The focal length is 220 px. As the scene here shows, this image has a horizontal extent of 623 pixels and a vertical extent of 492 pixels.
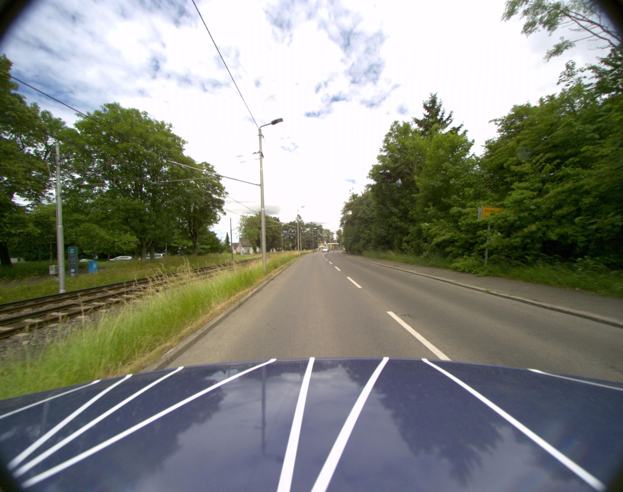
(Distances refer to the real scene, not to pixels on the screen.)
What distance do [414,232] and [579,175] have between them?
11.3m

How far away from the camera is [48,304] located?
8.58m

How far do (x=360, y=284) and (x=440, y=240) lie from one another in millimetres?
5837

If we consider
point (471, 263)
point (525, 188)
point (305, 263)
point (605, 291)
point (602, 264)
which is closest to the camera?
point (605, 291)

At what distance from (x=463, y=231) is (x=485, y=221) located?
6.95 ft

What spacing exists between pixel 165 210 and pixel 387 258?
2538 cm

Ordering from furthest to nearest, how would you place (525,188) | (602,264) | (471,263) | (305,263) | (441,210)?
(305,263)
(441,210)
(471,263)
(525,188)
(602,264)

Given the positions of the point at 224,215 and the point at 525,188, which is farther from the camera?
the point at 224,215

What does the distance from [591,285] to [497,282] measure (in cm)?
260

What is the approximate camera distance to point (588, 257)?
21.4 ft

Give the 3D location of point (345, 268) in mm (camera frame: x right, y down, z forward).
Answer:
(2391, 1471, 16090)

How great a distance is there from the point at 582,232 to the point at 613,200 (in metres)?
1.00

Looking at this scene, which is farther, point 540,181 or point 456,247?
point 456,247

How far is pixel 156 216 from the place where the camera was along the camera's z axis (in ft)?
79.1

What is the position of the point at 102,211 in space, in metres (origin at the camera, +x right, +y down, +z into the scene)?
(-17.96, -3.17, 18.72)

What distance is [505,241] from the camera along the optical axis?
8.59m

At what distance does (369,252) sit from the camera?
30.1m

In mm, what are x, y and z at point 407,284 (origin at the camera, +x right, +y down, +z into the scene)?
(3968, 1518, 9177)

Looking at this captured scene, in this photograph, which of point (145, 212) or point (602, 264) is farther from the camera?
point (145, 212)

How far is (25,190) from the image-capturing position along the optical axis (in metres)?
15.6

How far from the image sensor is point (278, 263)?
53.8ft

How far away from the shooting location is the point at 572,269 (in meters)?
7.22

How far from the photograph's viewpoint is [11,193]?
15.6m
